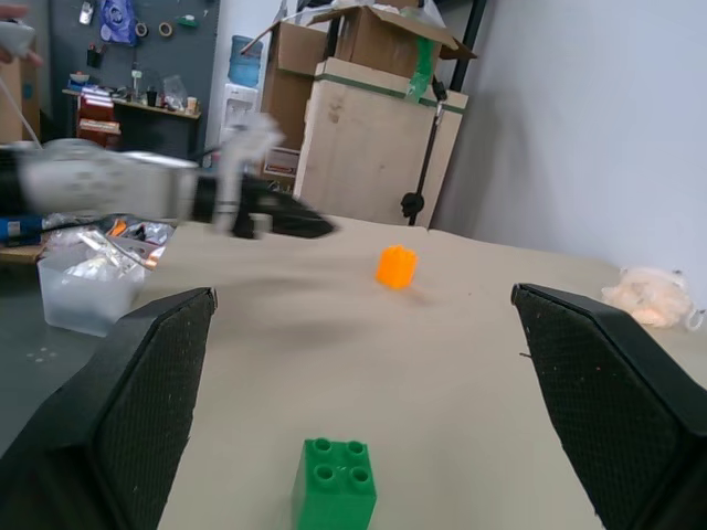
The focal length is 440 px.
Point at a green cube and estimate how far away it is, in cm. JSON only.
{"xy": [335, 497], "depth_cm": 18.2}
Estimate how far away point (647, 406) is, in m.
0.062
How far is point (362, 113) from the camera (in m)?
1.159
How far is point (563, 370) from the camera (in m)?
0.083
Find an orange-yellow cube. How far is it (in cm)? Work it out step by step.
Location: (399, 262)
Endpoints: (392, 287), (402, 247)
Apparent size = √((402 - 392)² + (287 - 247)²) = 41 px
Real size ≈ 4.7 cm
Depth = focal length · real size / apparent size = 440 · 4.7 / 41 = 50.4 cm
